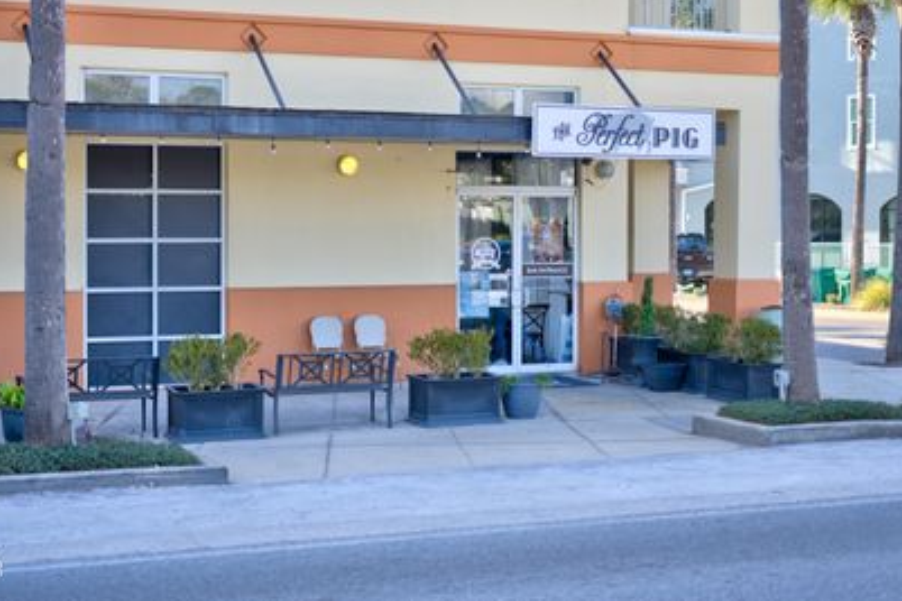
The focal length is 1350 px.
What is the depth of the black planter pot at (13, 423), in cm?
1195.7
